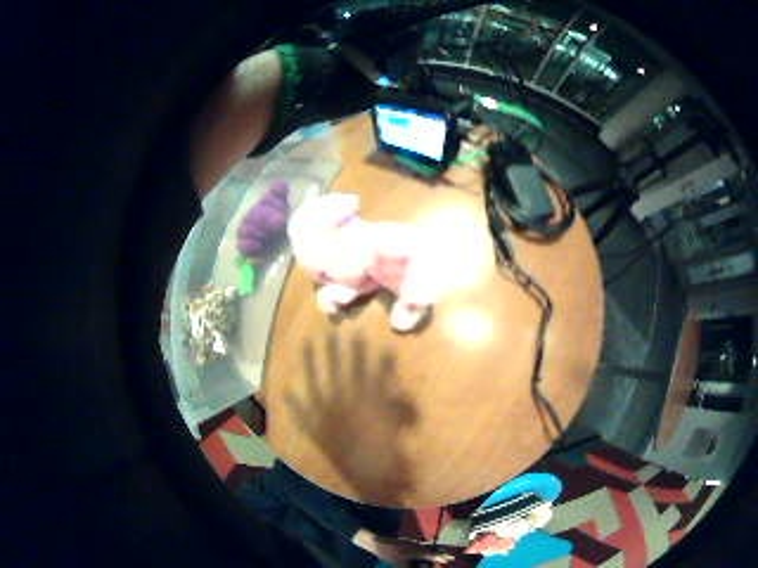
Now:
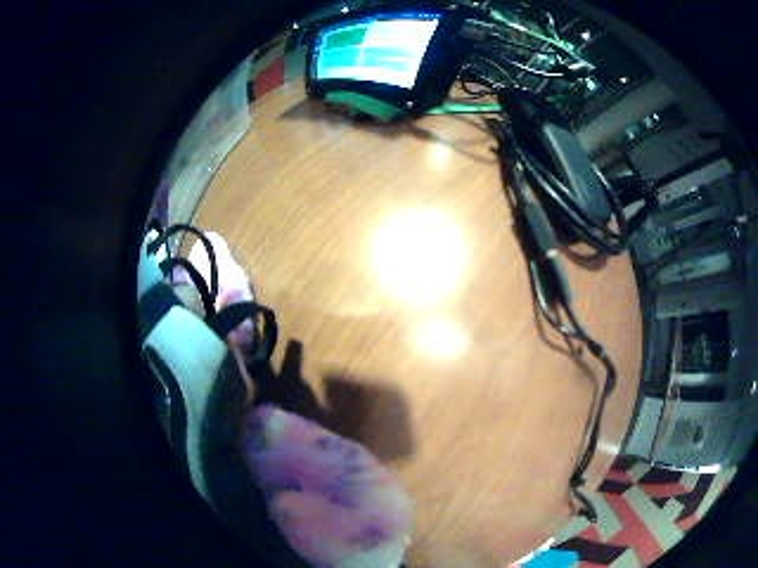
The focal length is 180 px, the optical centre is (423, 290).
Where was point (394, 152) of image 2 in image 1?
[435, 195]
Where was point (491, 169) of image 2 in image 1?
[481, 198]
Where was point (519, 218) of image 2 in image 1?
[492, 222]
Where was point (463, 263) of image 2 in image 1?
[462, 242]
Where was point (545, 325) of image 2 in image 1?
[503, 269]
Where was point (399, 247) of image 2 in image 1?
[439, 236]
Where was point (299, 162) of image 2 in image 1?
[393, 198]
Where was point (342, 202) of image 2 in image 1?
[417, 219]
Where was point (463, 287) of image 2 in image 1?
[462, 250]
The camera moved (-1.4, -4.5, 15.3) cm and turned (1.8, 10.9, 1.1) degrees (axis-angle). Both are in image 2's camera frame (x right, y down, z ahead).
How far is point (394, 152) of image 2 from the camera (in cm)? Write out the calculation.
Match in image 1: (435, 195)
Lens distortion: too large to triangulate
Estimated depth: about 9.4 cm
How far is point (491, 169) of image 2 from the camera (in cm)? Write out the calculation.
Match in image 1: (481, 198)
Lens distortion: too large to triangulate
Estimated depth: about 10.9 cm
